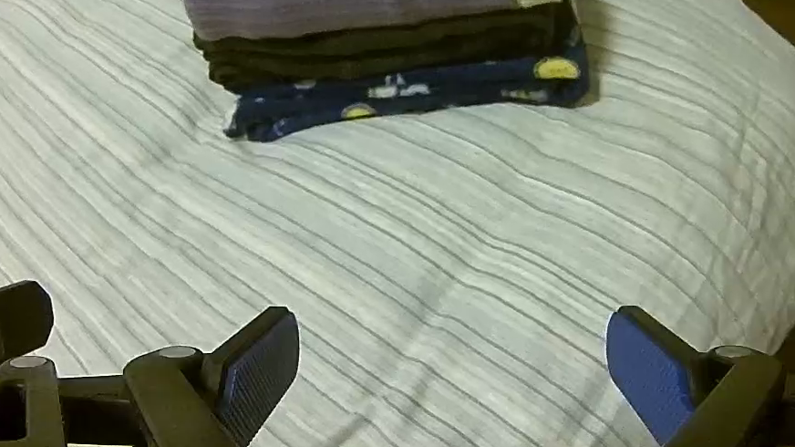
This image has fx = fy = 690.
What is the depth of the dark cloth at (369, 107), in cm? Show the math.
Real size ≈ 28.6 cm
Endpoints: (251, 140), (587, 49)
Size in pixels = √((587 - 251)² + (140 - 49)²) = 348 px
Distance = focal length · real size / size in pixels = 690 · 28.6 / 348 = 56.7 cm
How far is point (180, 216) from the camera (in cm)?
52.1
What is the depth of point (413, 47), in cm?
50.7
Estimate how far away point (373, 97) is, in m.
0.530
